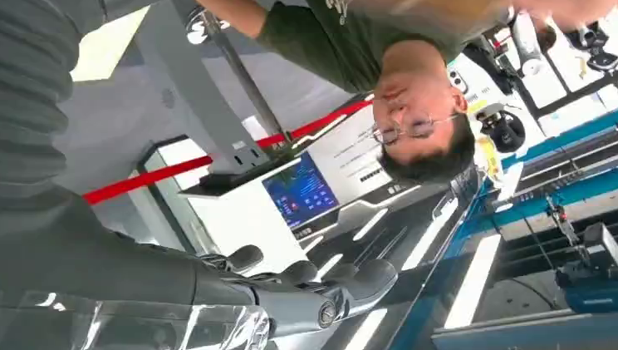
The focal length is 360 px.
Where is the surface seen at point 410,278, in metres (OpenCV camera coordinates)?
(1.092, 1.117, 3.833)

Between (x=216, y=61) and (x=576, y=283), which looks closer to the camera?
(x=576, y=283)

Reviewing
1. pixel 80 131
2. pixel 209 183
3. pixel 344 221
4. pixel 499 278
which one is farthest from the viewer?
pixel 344 221

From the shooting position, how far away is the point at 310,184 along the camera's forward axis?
23.722ft

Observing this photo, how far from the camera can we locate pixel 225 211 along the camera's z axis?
3.590 meters

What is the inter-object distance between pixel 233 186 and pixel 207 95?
17.97 inches

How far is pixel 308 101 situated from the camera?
5.394m

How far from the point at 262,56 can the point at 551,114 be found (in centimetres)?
406.3

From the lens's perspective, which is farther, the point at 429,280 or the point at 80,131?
the point at 429,280

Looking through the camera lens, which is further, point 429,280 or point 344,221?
point 344,221

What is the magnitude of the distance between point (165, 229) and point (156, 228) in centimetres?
11.0

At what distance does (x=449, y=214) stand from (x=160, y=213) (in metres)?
3.372

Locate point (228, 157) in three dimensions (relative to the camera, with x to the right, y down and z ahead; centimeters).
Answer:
(-34.7, -7.4, 154.1)

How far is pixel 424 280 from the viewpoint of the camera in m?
3.684

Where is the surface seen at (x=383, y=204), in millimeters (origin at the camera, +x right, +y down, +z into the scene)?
(1476, 599, 7147)

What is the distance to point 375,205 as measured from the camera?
713.3 cm

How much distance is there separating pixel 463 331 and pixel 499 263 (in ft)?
3.844

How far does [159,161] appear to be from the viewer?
3513mm

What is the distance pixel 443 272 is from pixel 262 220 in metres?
1.918

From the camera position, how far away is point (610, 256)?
1.609m

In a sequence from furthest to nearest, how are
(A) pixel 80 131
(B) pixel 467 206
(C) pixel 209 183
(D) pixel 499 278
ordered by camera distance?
1. (B) pixel 467 206
2. (D) pixel 499 278
3. (A) pixel 80 131
4. (C) pixel 209 183

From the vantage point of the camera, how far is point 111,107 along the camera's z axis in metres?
2.375

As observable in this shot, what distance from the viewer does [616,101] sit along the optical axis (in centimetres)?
438.1
